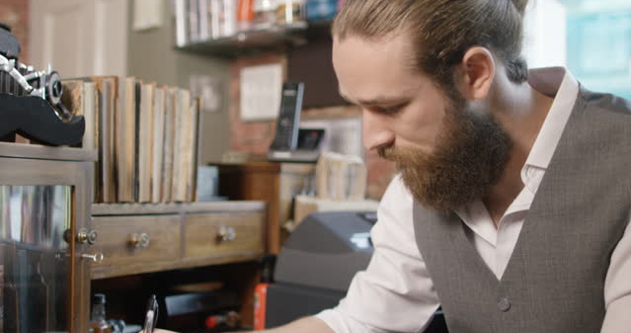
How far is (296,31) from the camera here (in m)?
2.27

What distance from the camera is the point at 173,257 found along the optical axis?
1.52 m

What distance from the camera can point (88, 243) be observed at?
1.12 metres

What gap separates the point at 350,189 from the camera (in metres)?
2.00

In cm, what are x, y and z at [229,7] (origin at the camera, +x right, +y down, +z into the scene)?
(-32, -59, 239)

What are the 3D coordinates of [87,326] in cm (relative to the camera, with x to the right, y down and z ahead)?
(-40, 28, 111)

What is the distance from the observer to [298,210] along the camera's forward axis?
1.90 meters

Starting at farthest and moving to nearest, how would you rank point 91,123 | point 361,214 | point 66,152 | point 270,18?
point 270,18, point 361,214, point 91,123, point 66,152

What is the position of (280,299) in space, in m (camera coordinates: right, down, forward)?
(-0.08, 0.30, 1.45)

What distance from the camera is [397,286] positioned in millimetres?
1108

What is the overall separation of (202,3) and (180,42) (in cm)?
19

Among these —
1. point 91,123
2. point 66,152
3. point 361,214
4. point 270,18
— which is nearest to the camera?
point 66,152

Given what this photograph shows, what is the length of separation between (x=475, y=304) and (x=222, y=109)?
1.88 m

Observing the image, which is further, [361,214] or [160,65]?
[160,65]

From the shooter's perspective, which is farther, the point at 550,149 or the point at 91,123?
the point at 91,123

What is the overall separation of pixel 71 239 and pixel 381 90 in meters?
0.59

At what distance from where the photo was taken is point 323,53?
7.76 feet

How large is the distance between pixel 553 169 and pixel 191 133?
0.90 meters

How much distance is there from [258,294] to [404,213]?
584 millimetres

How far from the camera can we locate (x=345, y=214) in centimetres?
160

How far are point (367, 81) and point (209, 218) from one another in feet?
2.72

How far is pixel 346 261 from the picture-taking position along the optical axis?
1396 millimetres
